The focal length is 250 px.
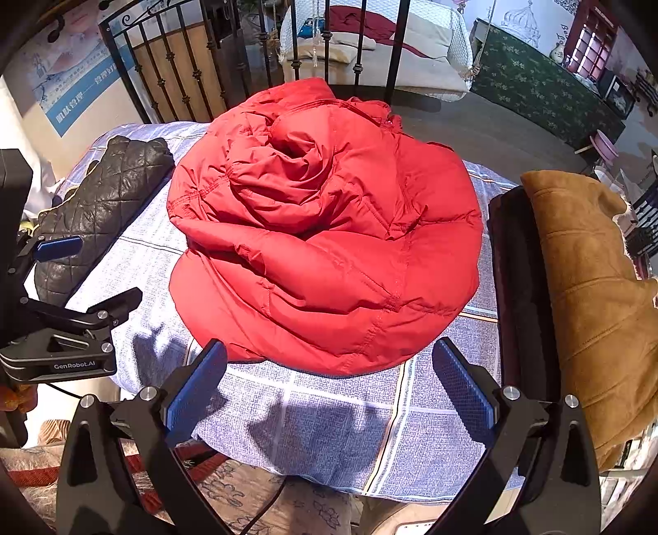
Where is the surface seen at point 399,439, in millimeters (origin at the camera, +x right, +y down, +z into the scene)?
(96, 232, 273)

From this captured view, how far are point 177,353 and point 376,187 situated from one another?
36.4 cm

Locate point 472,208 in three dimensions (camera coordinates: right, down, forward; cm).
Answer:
(19.7, -7.9, 30.0)

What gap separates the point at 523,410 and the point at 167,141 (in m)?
0.789

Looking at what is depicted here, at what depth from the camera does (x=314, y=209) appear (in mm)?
266

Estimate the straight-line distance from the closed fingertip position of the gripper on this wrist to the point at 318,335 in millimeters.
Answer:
142

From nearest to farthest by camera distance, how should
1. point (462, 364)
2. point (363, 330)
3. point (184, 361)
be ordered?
1. point (462, 364)
2. point (363, 330)
3. point (184, 361)

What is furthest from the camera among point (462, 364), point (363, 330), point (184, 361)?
point (184, 361)

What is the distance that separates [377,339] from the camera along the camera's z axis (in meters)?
0.252

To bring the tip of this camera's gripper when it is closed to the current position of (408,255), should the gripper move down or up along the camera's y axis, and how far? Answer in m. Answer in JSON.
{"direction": "up", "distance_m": 0.049}

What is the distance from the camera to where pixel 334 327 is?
10.09 inches

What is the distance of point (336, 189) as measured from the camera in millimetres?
268

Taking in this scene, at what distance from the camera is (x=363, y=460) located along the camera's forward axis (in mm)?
265

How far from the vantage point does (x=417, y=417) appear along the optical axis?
28.4cm

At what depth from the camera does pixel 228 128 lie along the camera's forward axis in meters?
0.275

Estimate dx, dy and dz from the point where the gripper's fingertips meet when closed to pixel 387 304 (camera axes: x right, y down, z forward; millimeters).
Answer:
(56, 0, 109)

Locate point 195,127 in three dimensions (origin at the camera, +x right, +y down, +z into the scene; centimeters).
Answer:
(-36.9, -38.5, 55.1)

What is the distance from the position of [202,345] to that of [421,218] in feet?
1.073

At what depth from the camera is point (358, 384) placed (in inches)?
12.25

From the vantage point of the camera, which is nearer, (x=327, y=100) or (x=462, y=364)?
(x=462, y=364)

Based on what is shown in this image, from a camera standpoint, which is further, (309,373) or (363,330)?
(309,373)

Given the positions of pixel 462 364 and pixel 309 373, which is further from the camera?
pixel 309 373

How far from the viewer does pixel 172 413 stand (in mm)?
61

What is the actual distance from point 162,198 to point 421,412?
616 mm

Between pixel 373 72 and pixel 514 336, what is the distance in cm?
136.2

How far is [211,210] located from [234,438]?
31.1cm

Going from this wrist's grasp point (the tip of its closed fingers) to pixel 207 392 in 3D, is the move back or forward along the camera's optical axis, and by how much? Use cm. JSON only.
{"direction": "back", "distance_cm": 4.0}
